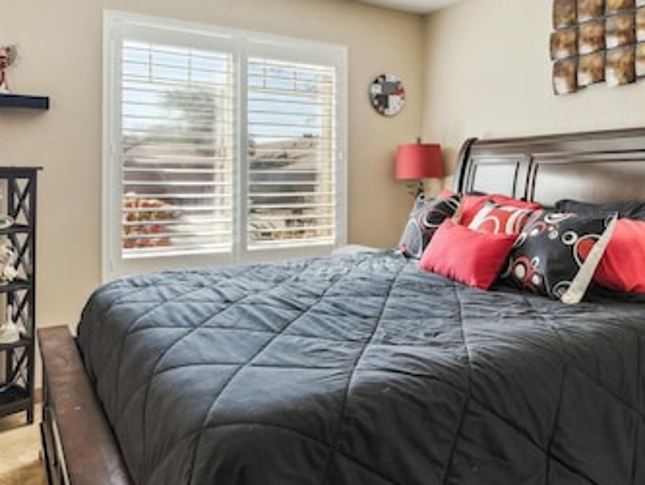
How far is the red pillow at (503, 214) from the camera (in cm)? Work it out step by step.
Opposite edges: (460, 204), (538, 210)
Physical size ~ 37.6 cm
Apparent size = sqrt((538 - 460)**2 + (210 - 204)**2) = 78 px
Focal length ~ 560 px
Depth = focal length * physical size / apparent size = 560 * 37.6 / 78 = 269.9 cm
